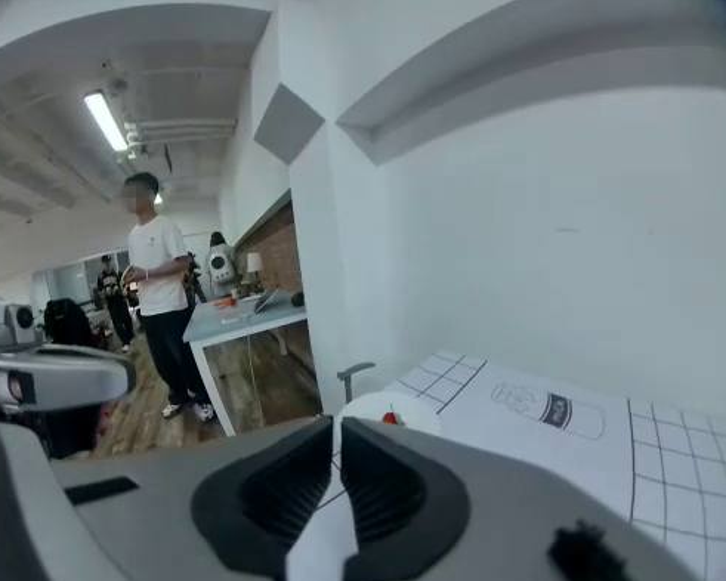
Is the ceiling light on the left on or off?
On
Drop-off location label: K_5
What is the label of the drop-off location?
K_5
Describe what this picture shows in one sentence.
A dark gripper points toward a white surface with a black grid and a bottle drawing on it, in a white-walled room where people stand in the background to the left.
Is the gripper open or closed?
The gripper is slightly open, with a narrow gap between its fingertips.
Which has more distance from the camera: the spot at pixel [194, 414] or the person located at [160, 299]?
The spot at pixel [194, 414]
